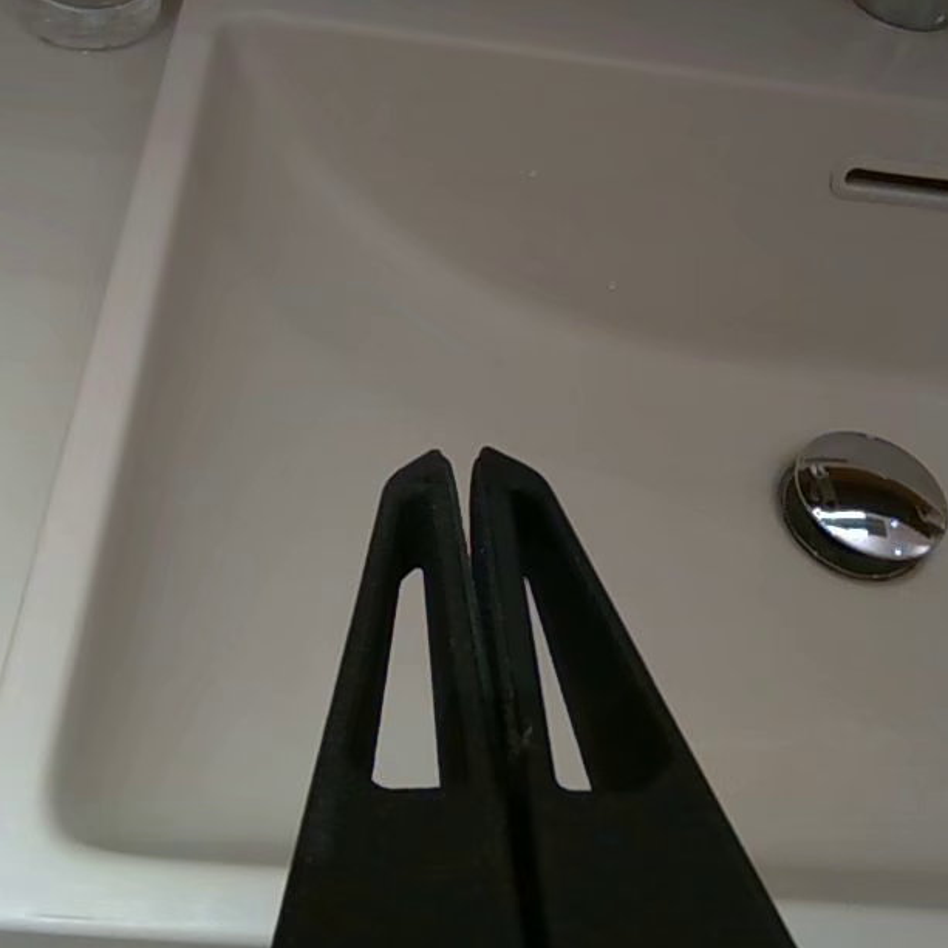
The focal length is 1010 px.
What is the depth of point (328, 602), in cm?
34.8
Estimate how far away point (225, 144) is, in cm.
37.2
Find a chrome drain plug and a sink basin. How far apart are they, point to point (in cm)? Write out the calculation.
Chrome drain plug: pixel (862, 503), depth ≈ 42.9 cm
Sink basin: pixel (588, 220), depth ≈ 43.3 cm
Difference across the image ≈ 16.9 cm
Depth difference = 43.3 − 42.9 = 0.4 cm
Straight-line distance = √(difference across the image² + depth difference²) = √(16.9² + 0.4²) = 16.9 cm
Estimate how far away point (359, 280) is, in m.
0.428
